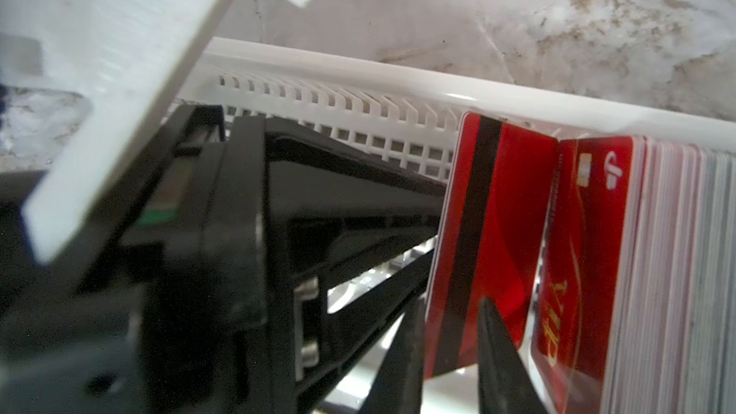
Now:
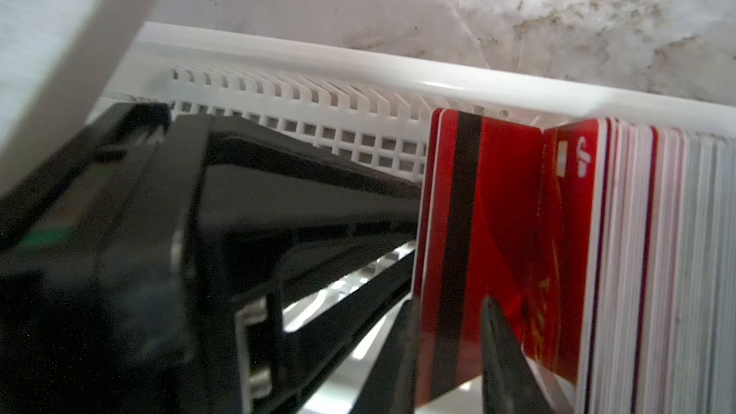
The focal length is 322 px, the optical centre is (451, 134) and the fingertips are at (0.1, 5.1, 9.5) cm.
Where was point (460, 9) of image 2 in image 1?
[486, 24]
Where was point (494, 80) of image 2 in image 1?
[519, 95]
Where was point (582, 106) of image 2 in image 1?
[605, 122]
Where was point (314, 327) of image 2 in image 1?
[351, 310]
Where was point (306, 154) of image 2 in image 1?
[346, 153]
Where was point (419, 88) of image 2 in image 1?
[447, 100]
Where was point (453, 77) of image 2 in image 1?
[479, 90]
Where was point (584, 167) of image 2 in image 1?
[614, 180]
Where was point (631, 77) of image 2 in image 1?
[650, 92]
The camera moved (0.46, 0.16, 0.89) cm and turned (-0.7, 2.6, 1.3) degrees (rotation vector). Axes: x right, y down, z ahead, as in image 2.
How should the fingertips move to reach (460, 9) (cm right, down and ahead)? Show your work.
Match in image 1: (486, 24)
Lens distortion: small
With the camera's turn undone = (486, 24) rotated by (0.7, -2.6, -1.3) degrees = (469, 19)
Disparity in y = 19 - 9 = 10 px
Pixels from centre = 19 - 134 = -115 px
Depth = (focal length * move down - pixels from centre * move ahead) / disparity = (322 * 0.16 - (-115) * 0.89) / 10 = (51.52 - (-102.35)) / 10 = 153.87 / 10 = 15.4 cm
Right of the camera: about 0.4 cm
Down from the camera: about -5.6 cm
From the fingertips = (right, down, depth) - fingertips = (0.4, -5.6, 15.4) - (0.1, 5.1, 9.5) = (0.3, -10.7, 5.9) cm
Would closing now pinch that exact spot? no
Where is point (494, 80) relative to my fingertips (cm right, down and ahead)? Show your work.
Match in image 1: (519, 95)
Lens distortion: small
With the camera's turn undone = (519, 95) rotated by (0.7, -2.6, -1.3) degrees = (503, 90)
Disparity in y = 90 - 80 = 10 px
Pixels from centre = 90 - 134 = -44 px
Depth = (focal length * move down - pixels from centre * move ahead) / disparity = (322 * 0.16 - (-44) * 0.89) / 10 = (51.52 - (-39.16)) / 10 = 90.68 / 10 = 9.1 cm
Right of the camera = (x - centre x) * depth / focal length = (494 - 451) * 9.1 / 322 = 1.2 cm
Down from the camera = (y - centre y) * depth / focal length = (80 - 134) * 9.1 / 322 = -1.5 cm
From the fingertips = (right, down, depth) - fingertips = (1.2, -1.5, 9.1) - (0.1, 5.1, 9.5) = (1.1, -6.6, -0.4) cm
Would closing now pinch that exact spot? no
